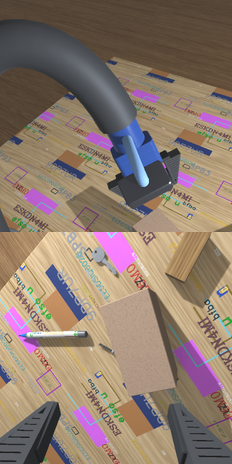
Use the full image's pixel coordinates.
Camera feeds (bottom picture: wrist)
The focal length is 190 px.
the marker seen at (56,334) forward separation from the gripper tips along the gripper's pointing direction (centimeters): 23
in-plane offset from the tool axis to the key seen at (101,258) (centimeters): left 3, up 6
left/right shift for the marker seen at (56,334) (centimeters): left 11
